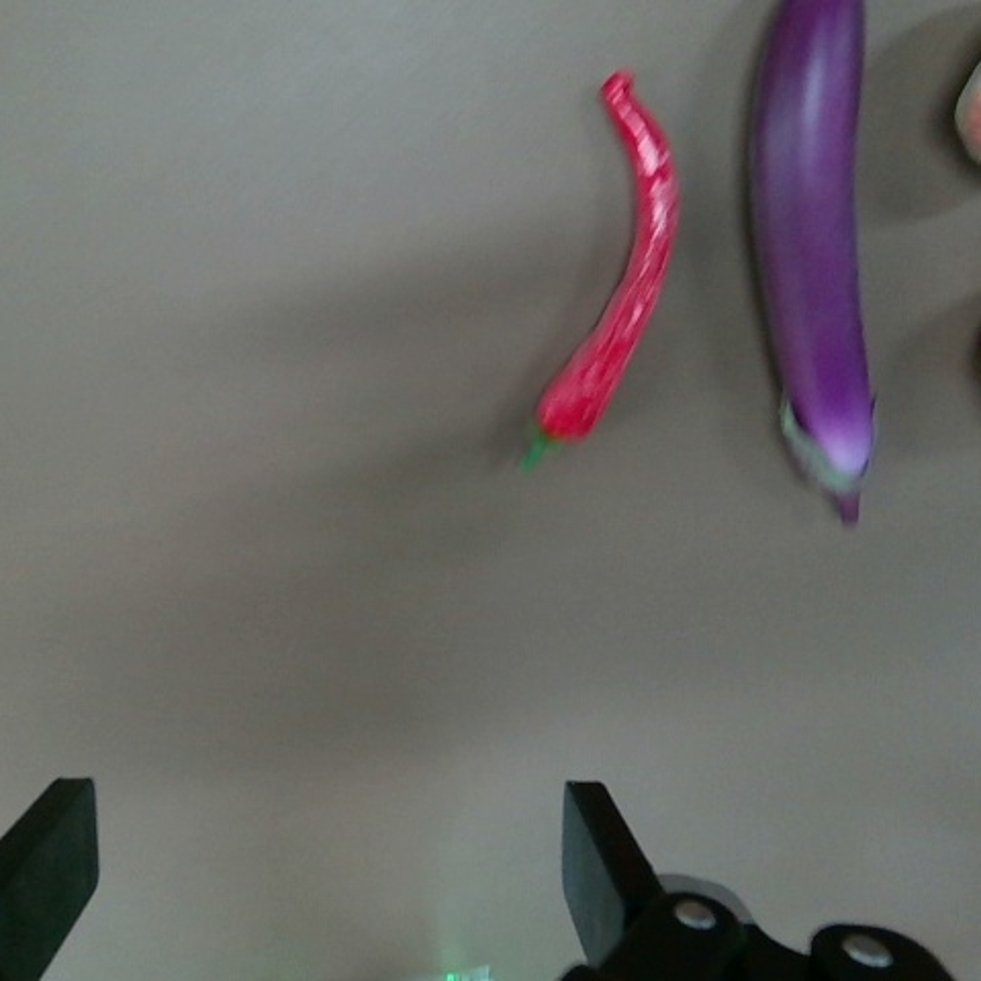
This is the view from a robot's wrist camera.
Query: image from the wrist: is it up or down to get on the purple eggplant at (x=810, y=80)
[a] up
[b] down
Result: a
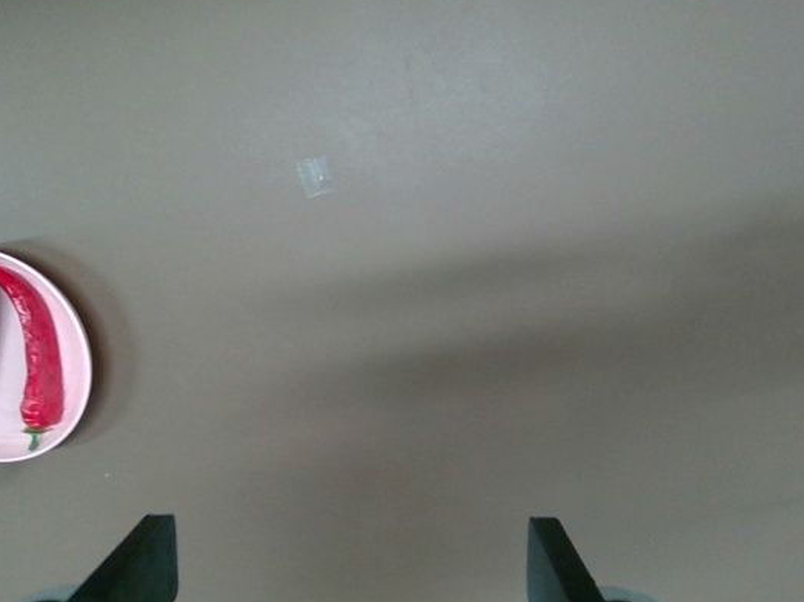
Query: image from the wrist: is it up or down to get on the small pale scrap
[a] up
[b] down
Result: a
